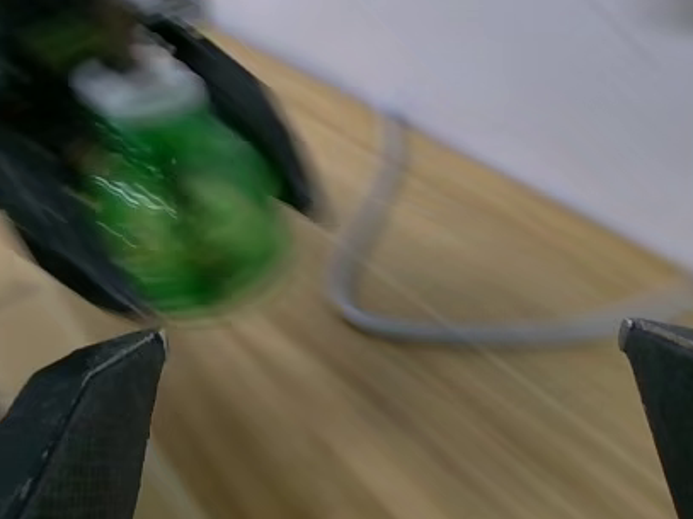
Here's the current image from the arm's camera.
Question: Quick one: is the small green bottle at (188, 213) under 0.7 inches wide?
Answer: no

